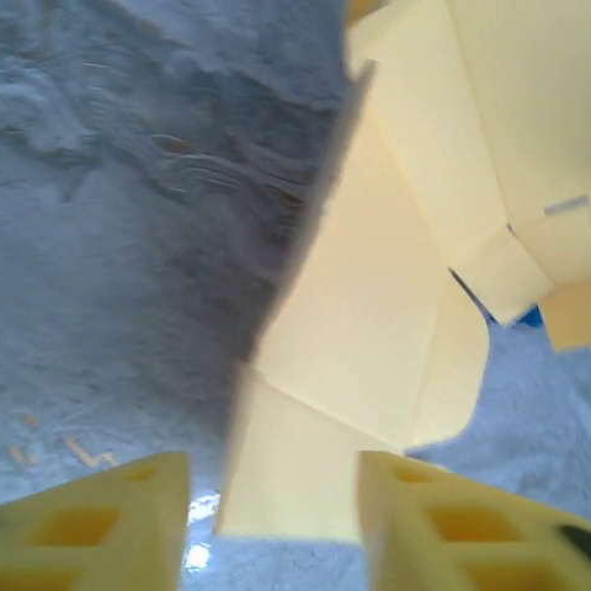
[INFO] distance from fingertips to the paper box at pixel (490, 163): 18.7 centimetres
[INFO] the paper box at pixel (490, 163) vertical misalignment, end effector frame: up by 3.2 centimetres
